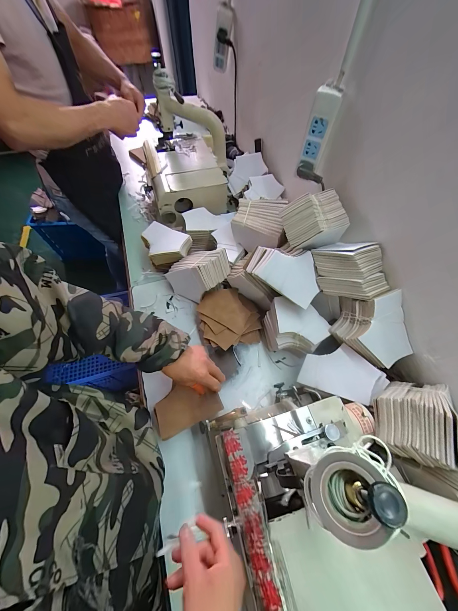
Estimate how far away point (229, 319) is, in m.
0.559
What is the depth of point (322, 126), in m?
0.480
